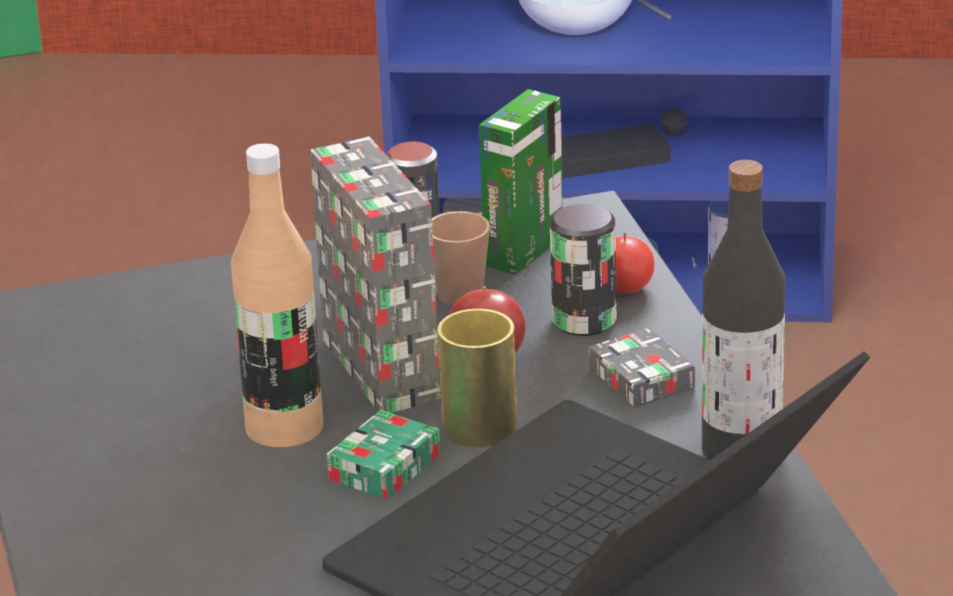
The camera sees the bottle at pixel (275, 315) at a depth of 2.68 m.
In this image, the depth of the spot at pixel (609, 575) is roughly 2.41 m.
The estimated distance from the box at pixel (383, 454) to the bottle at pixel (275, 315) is 0.17 m.
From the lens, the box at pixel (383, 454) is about 2.69 m away.
